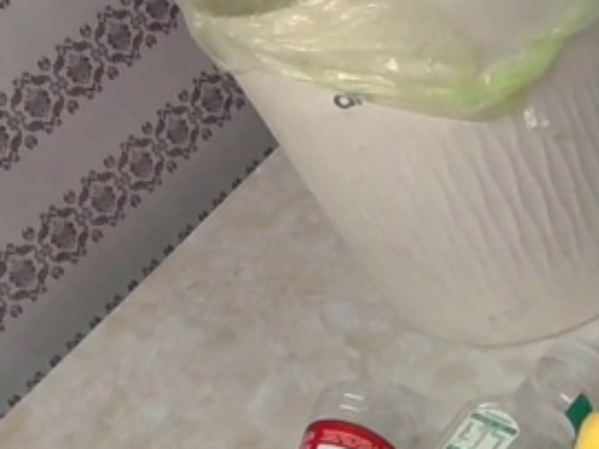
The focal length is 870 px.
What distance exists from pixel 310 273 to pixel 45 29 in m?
0.365

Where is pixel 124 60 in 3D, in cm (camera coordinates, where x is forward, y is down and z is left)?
(92.6, -17.8, 19.0)

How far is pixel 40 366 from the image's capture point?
0.921m

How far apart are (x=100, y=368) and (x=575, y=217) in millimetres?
456

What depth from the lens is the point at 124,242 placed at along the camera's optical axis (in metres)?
0.966

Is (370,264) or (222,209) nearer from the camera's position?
(370,264)

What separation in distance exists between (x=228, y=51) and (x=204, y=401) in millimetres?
323

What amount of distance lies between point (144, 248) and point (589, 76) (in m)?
0.574

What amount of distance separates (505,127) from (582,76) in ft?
0.183

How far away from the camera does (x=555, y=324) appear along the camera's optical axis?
62.6 centimetres

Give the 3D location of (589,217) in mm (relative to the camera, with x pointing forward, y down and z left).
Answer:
(585, -6, -177)

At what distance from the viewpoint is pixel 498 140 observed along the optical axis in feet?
1.727

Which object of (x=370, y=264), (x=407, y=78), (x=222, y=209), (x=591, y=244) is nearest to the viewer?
(x=407, y=78)

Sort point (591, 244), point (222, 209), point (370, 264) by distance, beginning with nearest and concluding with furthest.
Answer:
point (591, 244) → point (370, 264) → point (222, 209)

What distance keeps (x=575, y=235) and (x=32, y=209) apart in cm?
53.7

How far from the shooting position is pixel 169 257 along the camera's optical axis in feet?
3.012

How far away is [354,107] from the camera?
51.7 centimetres

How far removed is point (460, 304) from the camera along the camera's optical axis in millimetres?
624

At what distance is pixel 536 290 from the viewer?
606 mm

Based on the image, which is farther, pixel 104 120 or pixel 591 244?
pixel 104 120

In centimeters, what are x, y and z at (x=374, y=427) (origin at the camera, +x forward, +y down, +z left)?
(56.6, 12.3, -4.3)

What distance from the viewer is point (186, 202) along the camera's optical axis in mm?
1012
